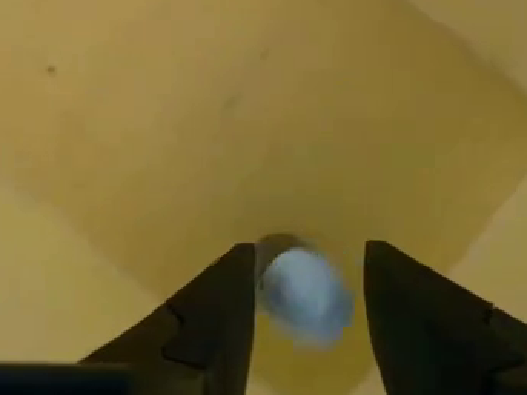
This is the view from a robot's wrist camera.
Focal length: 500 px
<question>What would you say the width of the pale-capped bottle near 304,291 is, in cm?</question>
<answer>1.9 centimetres.</answer>
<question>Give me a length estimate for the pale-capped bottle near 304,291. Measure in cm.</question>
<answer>3.2 centimetres.</answer>
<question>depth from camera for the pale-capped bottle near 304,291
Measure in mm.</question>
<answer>118 millimetres.</answer>
